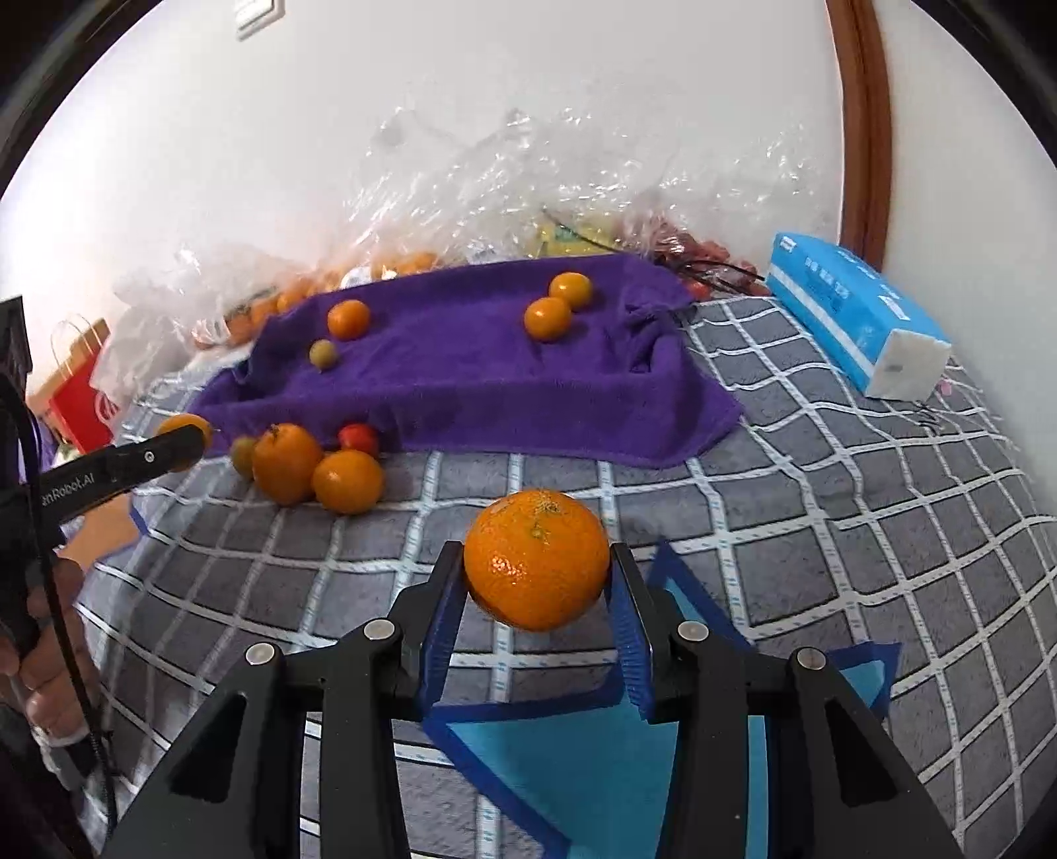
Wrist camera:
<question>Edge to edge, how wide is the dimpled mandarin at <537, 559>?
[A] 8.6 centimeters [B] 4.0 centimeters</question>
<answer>[B]</answer>
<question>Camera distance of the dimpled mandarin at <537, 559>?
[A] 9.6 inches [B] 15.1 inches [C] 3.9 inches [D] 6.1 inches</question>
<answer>[C]</answer>
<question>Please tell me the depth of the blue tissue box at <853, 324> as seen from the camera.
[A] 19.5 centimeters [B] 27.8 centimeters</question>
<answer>[A]</answer>
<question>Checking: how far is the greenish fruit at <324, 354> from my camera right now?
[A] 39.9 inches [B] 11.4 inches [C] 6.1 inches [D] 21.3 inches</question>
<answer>[B]</answer>
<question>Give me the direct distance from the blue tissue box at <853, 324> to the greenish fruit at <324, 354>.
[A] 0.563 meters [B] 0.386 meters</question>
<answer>[B]</answer>
